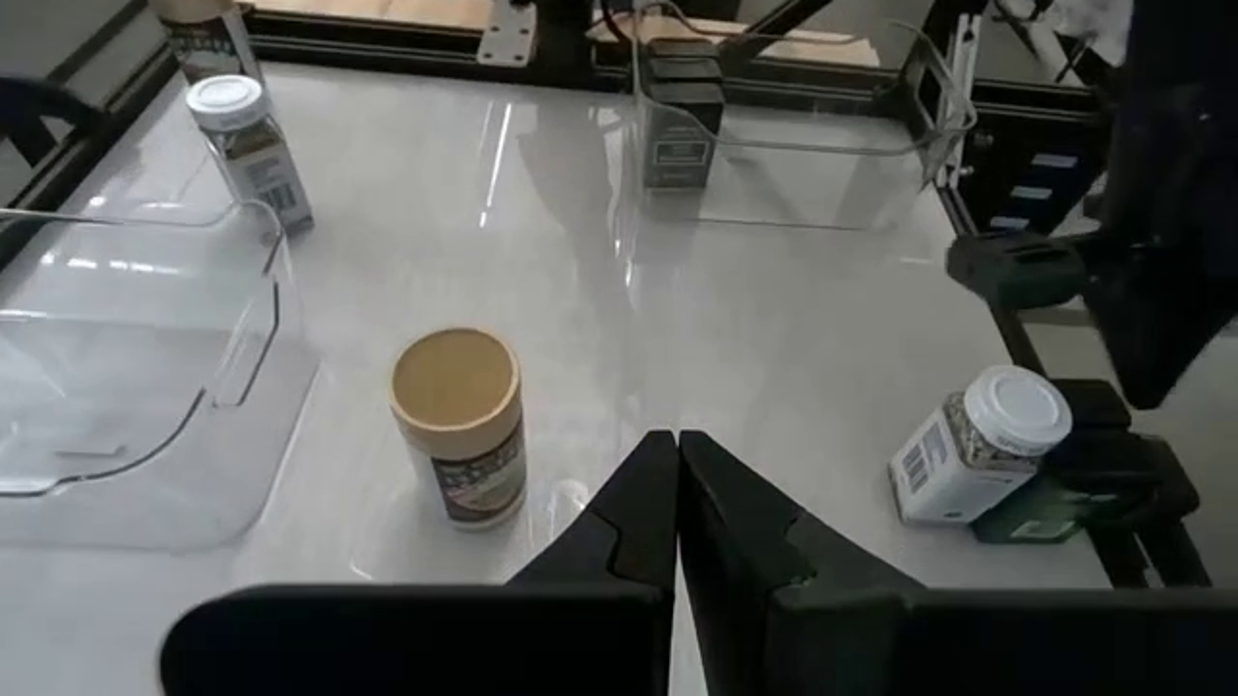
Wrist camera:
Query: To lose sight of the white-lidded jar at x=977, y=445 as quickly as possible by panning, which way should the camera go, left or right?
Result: Left.
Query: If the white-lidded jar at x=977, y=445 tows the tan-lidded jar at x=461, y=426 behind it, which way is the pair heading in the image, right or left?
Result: Right.
